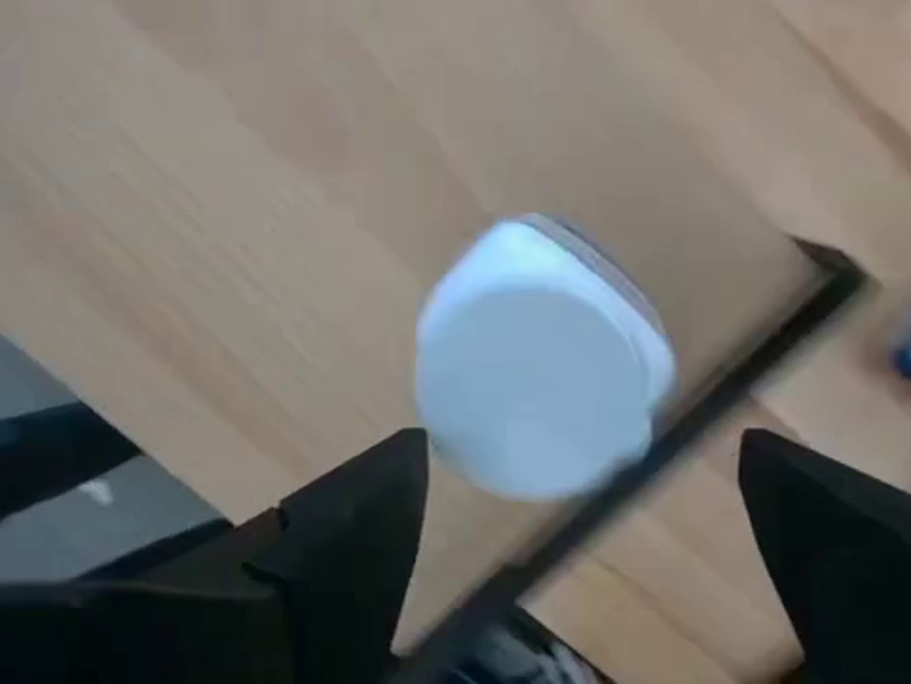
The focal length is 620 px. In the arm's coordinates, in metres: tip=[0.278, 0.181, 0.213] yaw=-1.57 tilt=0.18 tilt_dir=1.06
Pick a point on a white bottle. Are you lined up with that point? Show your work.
White bottle: pixel (543, 363)
Going straight down, the gripper lands at: (593, 451)
Gap right in the picture ≈ -0.007 m
Gap up in the picture ≈ 0.019 m
Picture right, in the arm's axes = (cos(yaw), sin(yaw)) = (cos(-1.57), sin(-1.57)) = (0.001, -1.000)
Picture up, in the arm's axes = (-sin(yaw), cos(yaw)) = (1.000, 0.001)
Move = gap right · picture right + gap up · picture up = -0.007 · (0.001, -1.000) + 0.019 · (1.000, 0.001) = (0.019, 0.007) m
Goal = tip + move = (0.278, 0.181) + (0.019, 0.007) = (0.297, 0.188) m
Distance to move = √(0.019² + 0.007²) = 0.02025 m
Lined up (within 0.02 m)? 0.02025 ≥ 0.02, so no
